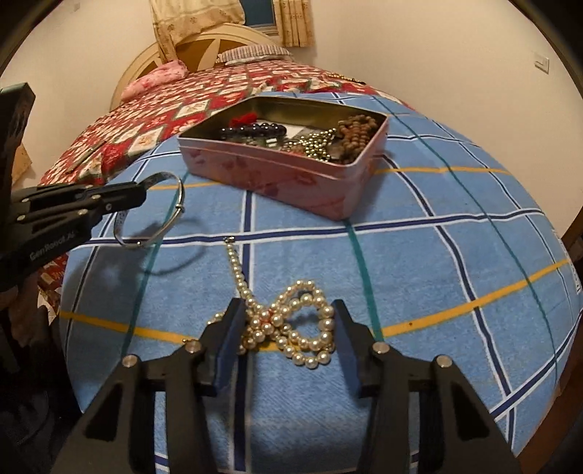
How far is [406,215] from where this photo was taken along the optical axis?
0.530 feet

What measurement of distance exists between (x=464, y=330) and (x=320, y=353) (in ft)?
0.310

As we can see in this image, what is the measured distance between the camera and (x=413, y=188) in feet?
0.595

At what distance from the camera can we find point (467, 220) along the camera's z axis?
5.90 inches

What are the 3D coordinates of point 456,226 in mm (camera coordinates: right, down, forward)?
(146, -19, 148)

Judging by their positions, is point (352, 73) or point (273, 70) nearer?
point (273, 70)

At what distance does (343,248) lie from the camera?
149 millimetres

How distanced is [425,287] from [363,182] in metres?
0.095

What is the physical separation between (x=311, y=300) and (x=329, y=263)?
0.034 metres

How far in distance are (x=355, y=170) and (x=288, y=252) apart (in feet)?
0.236

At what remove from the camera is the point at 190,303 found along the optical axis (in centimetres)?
13.0

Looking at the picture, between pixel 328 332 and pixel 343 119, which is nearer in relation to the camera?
pixel 328 332

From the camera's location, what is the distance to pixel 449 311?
4.29 inches

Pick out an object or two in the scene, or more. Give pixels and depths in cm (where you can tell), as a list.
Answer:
- blue checked cloth [437, 272]: 12.7 cm
- pearl necklace [291, 325]

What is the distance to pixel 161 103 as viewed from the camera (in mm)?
659

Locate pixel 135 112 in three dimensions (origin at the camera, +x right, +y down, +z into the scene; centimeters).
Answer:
(-66.1, -60.5, 68.4)

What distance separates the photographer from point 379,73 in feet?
4.335

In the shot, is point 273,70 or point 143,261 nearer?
point 143,261
